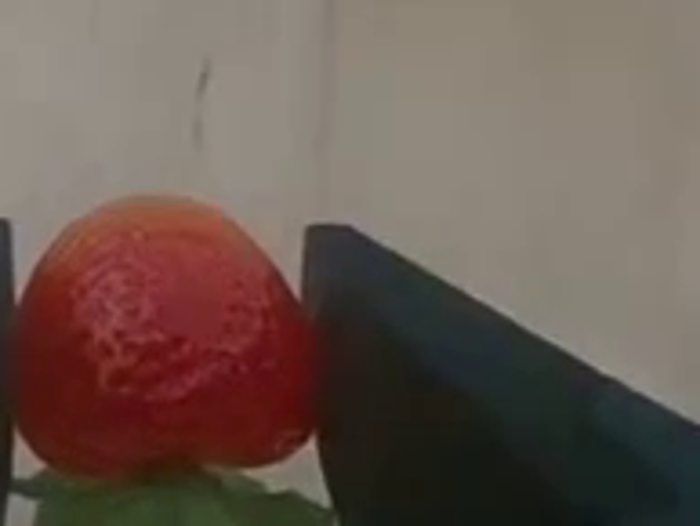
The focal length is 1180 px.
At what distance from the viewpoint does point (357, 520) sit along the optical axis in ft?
0.321

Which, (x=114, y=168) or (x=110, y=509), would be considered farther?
(x=114, y=168)

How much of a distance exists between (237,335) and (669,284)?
0.262 ft

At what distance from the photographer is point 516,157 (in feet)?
0.558

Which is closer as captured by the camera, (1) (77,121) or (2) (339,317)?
(2) (339,317)

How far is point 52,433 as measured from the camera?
102 mm

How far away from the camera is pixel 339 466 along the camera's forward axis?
0.328 ft

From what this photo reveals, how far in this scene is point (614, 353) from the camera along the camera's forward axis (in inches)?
6.38

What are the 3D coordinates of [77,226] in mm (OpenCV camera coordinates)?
(-25, -3, 109)

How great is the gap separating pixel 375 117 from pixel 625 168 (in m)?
0.033

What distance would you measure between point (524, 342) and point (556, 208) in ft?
0.265

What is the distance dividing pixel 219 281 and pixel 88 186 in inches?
2.25

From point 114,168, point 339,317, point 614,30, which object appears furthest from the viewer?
point 614,30

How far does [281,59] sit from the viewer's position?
16.9 centimetres

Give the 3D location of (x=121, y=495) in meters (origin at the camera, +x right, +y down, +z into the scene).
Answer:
(-0.020, 0.021, 0.106)

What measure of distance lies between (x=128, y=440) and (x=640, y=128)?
0.099m

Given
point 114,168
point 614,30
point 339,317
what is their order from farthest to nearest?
point 614,30
point 114,168
point 339,317

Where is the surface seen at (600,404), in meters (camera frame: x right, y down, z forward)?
(0.015, 0.008, 0.081)

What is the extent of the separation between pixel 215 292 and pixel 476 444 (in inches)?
1.35

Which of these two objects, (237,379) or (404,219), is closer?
(237,379)

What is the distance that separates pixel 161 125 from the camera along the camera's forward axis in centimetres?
16.2

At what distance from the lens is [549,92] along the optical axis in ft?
0.574

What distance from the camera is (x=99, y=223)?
0.109 m
